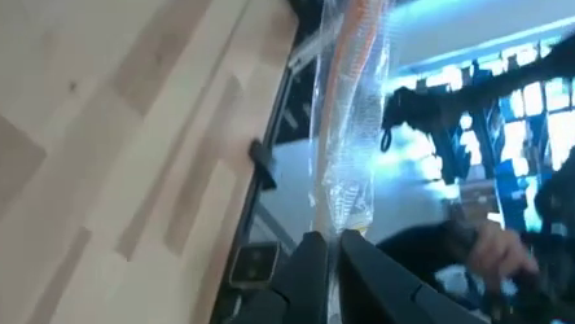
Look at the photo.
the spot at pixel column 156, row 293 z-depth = 311 millimeters
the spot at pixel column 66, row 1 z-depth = 294 millimeters
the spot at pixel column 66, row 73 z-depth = 283 millimeters
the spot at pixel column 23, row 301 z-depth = 231 millimeters
